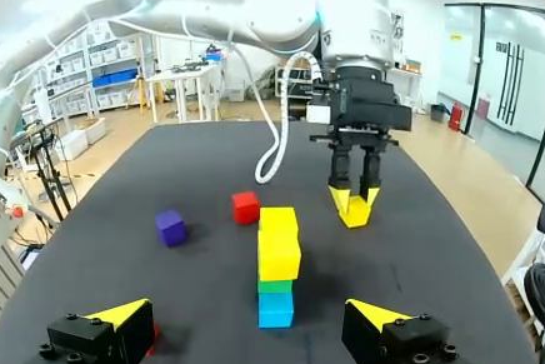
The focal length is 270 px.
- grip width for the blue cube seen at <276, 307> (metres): 0.03
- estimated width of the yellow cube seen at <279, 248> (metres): 0.03
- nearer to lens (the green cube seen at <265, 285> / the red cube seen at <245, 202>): green cube
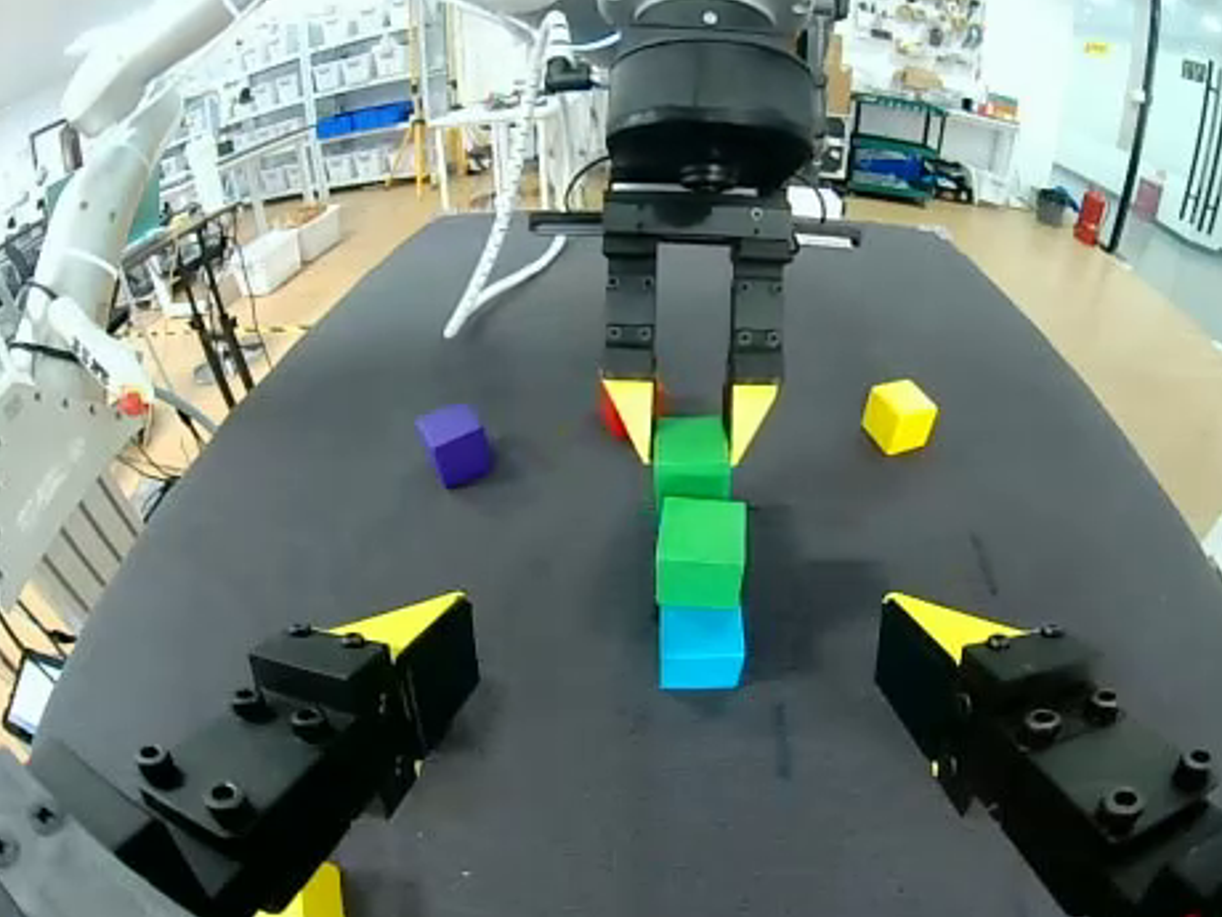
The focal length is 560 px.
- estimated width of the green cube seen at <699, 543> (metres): 0.03
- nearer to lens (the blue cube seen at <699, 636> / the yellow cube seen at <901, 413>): blue cube
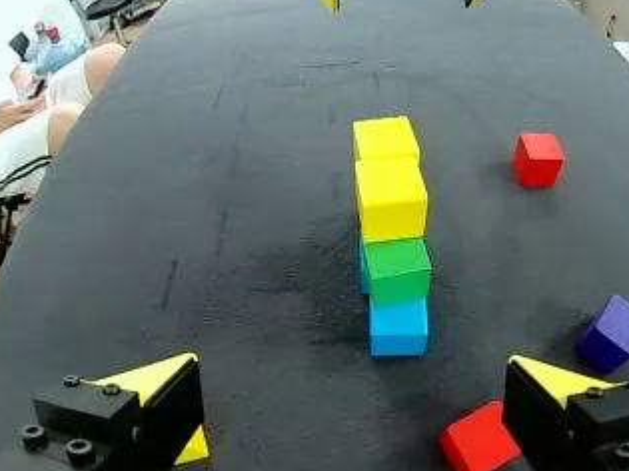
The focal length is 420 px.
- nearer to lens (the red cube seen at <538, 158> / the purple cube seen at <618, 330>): purple cube
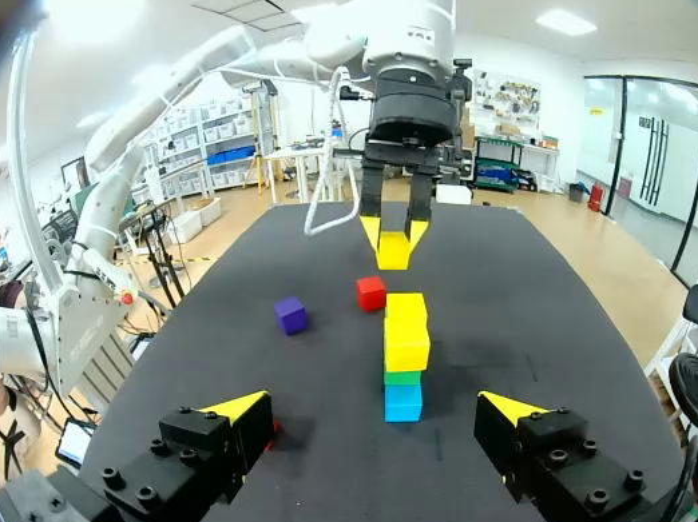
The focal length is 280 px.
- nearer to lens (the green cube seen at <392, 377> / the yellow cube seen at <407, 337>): yellow cube
